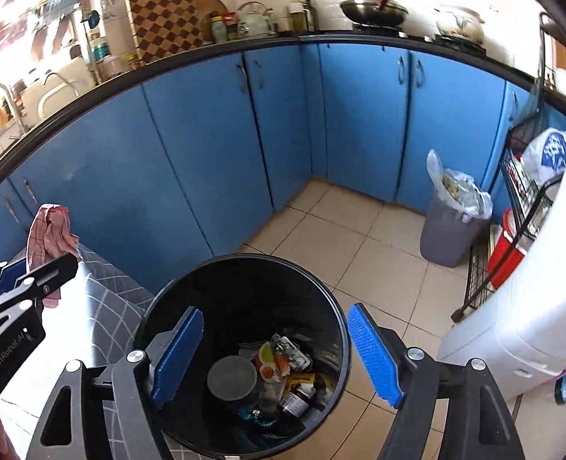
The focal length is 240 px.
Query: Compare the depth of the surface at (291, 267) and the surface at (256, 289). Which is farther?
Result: the surface at (256, 289)
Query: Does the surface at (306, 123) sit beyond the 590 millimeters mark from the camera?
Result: yes
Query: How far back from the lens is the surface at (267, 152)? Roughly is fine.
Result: approx. 888 millimeters
